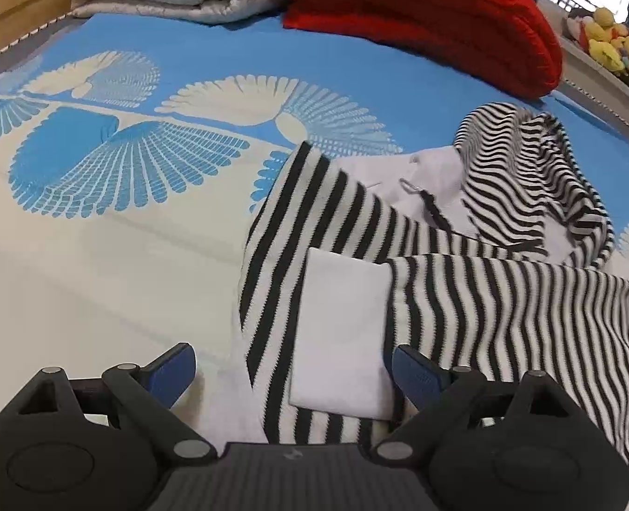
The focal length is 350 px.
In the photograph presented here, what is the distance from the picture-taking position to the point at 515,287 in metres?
0.222

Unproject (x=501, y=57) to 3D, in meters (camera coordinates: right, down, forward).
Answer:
(0.362, -0.378, 0.512)

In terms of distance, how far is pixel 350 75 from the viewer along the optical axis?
0.457 metres

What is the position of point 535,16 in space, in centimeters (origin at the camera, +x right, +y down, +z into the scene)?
(41.5, -43.9, 42.3)

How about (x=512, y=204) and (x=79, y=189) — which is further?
(x=512, y=204)

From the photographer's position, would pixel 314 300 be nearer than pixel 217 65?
Yes

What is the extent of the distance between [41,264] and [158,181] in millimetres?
122

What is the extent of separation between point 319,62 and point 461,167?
0.992 feet

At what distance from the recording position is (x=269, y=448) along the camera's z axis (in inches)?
2.35

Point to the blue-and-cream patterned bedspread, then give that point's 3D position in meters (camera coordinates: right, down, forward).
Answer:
[72, 241], at (-0.186, -0.012, 0.220)

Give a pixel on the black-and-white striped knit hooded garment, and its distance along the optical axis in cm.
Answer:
(468, 288), 22.1 cm

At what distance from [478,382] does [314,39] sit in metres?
0.620

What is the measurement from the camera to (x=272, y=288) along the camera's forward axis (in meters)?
0.206

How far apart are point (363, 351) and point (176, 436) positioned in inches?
5.51

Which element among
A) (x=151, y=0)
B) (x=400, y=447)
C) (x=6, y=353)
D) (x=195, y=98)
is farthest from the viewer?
(x=151, y=0)

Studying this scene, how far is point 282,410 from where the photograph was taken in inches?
6.36

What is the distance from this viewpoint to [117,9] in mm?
539

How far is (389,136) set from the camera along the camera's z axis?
0.365 meters

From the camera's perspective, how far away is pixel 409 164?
0.296 metres
